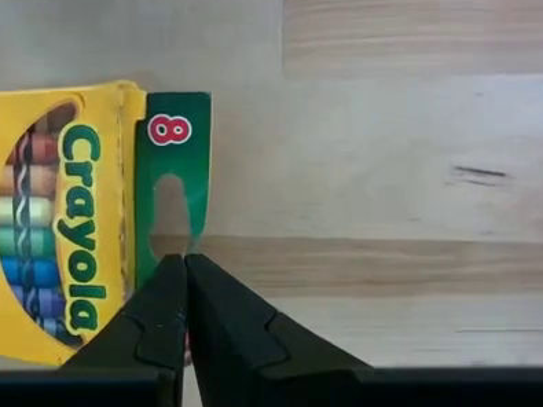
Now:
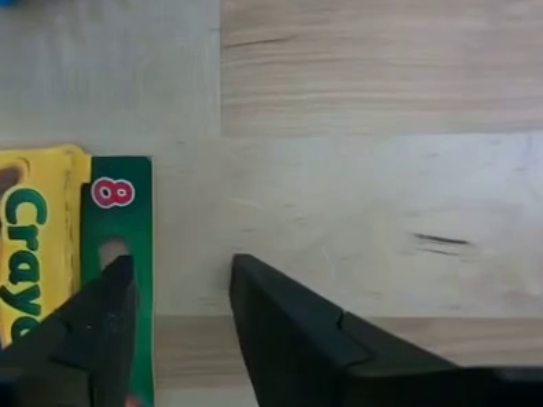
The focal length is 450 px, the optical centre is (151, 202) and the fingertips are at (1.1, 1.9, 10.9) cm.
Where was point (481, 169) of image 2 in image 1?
[524, 107]
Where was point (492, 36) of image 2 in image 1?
out of view
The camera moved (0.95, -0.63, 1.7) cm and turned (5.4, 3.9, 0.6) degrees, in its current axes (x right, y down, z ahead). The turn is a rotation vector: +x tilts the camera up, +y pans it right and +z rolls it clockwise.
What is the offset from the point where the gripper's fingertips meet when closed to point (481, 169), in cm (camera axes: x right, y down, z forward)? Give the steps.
In image 1: (524, 107)
Lens distortion: small
Without the rotation = (524, 107) rotated by (-5.4, -3.9, -0.6) degrees = (469, 151)
Disparity in y = 151 − 169 = -18 px
Pixels from centre = 151 − 202 = -51 px
Depth = (focal length × move down − pixels from centre × move ahead) ÷ disparity = (450 × (-0.63) − (-51) × 1.7) ÷ (-18) = (-283.5 − (-86.7)) ÷ (-18) = -196.8 ÷ (-18) = 10.9 cm
Right of the camera = (x − centre x) × depth ÷ focal length = (481 − 151) × 10.9 ÷ 450 = 8.0 cm
Down from the camera = (y − centre y) × depth ÷ focal length = (169 − 202) × 10.9 ÷ 450 = -0.8 cm
From the fingertips = (right, down, depth) − fingertips = (8.0, -0.8, 10.9) − (1.1, 1.9, 10.9) = (6.9, -2.7, 0.0) cm
Is that point where the fingertips would close? no
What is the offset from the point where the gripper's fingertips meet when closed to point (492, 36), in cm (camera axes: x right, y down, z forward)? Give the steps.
In image 1: out of view, so can't triangulate
Depth by eye ≈ 10.2 cm
Right of the camera ≈ 7.9 cm
Down from the camera ≈ -3.8 cm
From the fingertips = (right, down, depth) − fingertips = (7.9, -3.8, 10.2) − (1.1, 1.9, 10.9) = (6.8, -5.7, -0.7) cm
Is that point where the fingertips would close? no
